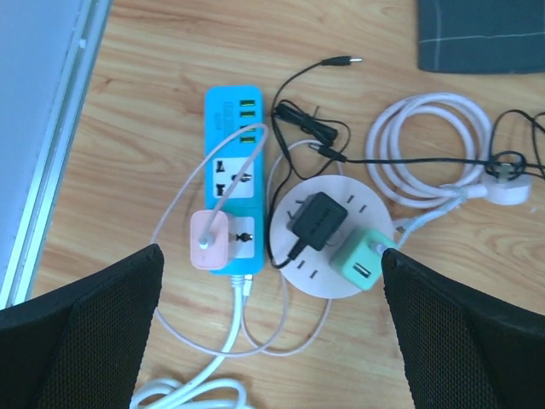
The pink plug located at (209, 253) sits 12.2 centimetres from the gripper's fingertips.
